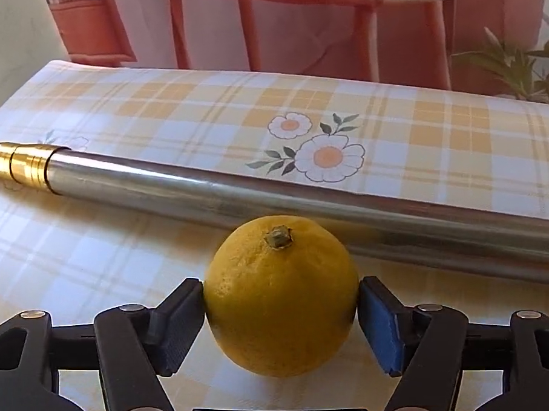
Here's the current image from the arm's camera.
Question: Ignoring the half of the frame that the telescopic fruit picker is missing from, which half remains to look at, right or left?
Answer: Right

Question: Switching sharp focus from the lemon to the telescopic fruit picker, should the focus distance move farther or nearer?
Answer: Farther

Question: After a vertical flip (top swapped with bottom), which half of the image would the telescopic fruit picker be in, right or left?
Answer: Right

